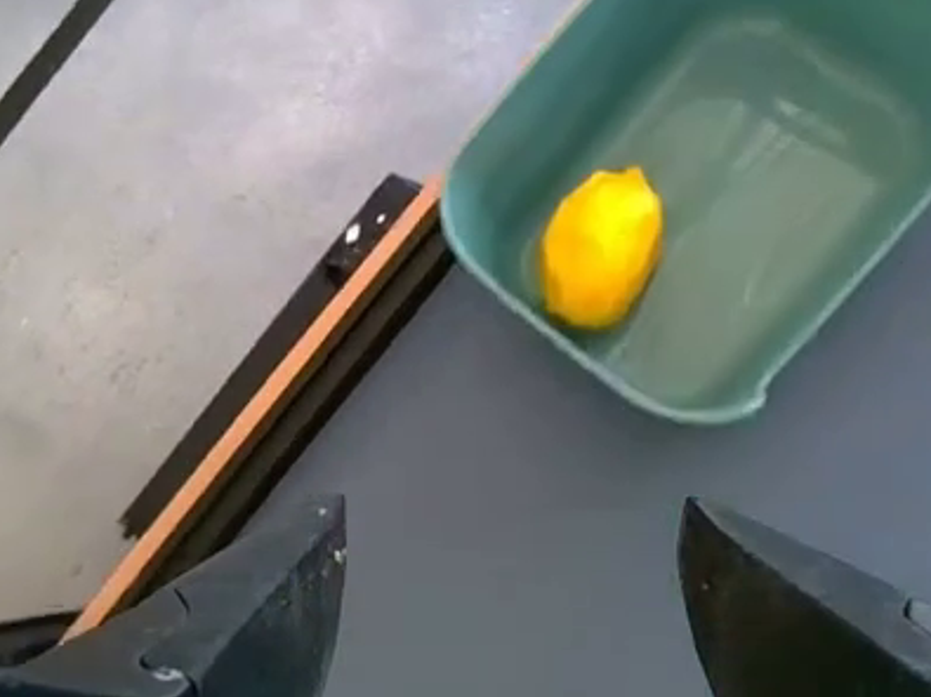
Operator: To set a sponge in the opposite half of the image from the part of the teal basket @ column 800, row 88, should the robot put it in the left or right half?
Robot: Left
Operator: If a printed copy of the photo were rotated by 180 degrees twice, where would the teal basket @ column 800, row 88 be, right or left?
Robot: Right
